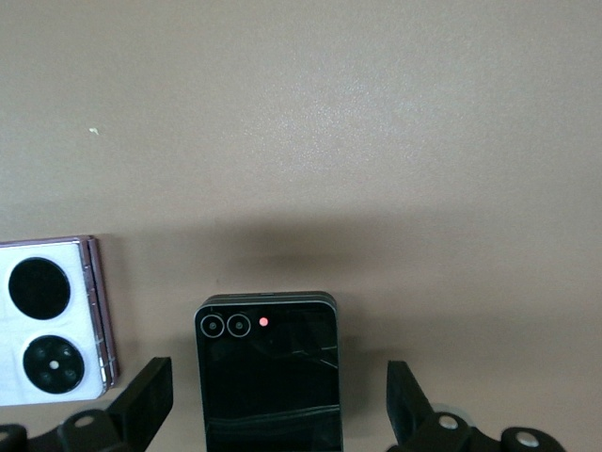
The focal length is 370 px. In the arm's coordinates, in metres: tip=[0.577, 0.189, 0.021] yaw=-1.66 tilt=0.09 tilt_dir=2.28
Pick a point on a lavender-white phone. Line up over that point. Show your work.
Lavender-white phone: pixel (52, 320)
Going straight down, the gripper lands at: (284, 352)
Offset right in the image ≈ -0.118 m
Offset up in the image ≈ 0.016 m
Image right, in the arm's axes = (cos(yaw), sin(yaw)) = (cos(-1.66), sin(-1.66)) = (-0.089, -0.996)
Image up, in the arm's axes = (-sin(yaw), cos(yaw)) = (0.996, -0.089)
Move = offset right × image right + offset up × image up = -0.118 × (-0.089, -0.996) + 0.016 × (0.996, -0.089) = (0.026, 0.116) m
Goal = tip + move = (0.577, 0.189) + (0.026, 0.116) = (0.603, 0.305) m
Distance to move = √(0.026² + 0.116²) = 0.119 m
Already lined up (within 0.02 m)? 0.119 ≥ 0.02, so no
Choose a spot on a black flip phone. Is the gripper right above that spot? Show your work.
Black flip phone: pixel (269, 372)
Going straight down, the gripper lands at: (284, 352)
Offset right in the image ≈ -0.008 m
Offset up in the image ≈ -0.011 m
Image right, in the arm's axes = (cos(yaw), sin(yaw)) = (cos(-1.66), sin(-1.66)) = (-0.089, -0.996)
Image up, in the arm's axes = (-sin(yaw), cos(yaw)) = (0.996, -0.089)
Move = offset right × image right + offset up × image up = -0.008 × (-0.089, -0.996) + (-0.011) × (0.996, -0.089) = (-0.010, 0.009) m
Goal = tip + move = (0.577, 0.189) + (-0.010, 0.009) = (0.567, 0.198) m
Distance to move = √((-0.010)² + 0.009²) = 0.013 m
Lined up (within 0.02 m)? 0.013 < 0.02, so yes
